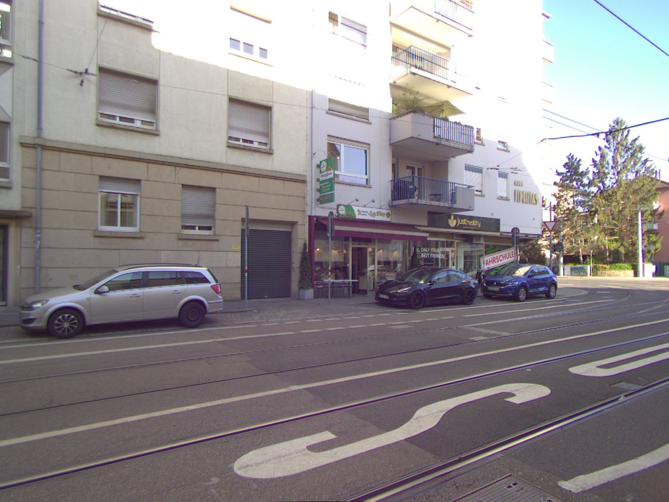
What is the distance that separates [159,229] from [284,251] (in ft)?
16.3

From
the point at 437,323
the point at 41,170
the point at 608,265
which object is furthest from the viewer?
the point at 608,265

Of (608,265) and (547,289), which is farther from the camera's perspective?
(608,265)

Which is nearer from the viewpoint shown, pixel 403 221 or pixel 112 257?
pixel 112 257

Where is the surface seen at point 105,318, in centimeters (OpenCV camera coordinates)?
(-514, 146, 910)

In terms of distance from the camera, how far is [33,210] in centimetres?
1146

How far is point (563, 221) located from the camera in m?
58.9

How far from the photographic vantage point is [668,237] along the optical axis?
194 feet

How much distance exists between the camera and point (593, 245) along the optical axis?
61370mm

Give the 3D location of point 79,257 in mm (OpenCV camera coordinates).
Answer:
(-7623, 171, 12096)

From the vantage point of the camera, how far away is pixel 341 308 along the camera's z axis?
13.7 metres

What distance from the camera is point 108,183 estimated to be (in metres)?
12.7

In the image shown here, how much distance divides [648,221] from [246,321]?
67.9 m

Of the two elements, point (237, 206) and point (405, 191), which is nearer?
point (237, 206)

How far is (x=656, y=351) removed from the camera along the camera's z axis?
6.89m

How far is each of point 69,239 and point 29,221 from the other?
108cm

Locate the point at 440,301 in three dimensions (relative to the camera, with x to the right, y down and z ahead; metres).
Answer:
(4.09, 1.88, 16.06)

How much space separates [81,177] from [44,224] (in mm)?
1668

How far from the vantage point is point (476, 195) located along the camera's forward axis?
23043mm

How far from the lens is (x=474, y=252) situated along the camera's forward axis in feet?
83.4

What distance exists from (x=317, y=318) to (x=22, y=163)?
9257mm

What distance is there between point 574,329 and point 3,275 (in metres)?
14.9

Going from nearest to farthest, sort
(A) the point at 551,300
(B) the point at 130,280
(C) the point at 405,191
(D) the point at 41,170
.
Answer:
(B) the point at 130,280
(D) the point at 41,170
(A) the point at 551,300
(C) the point at 405,191
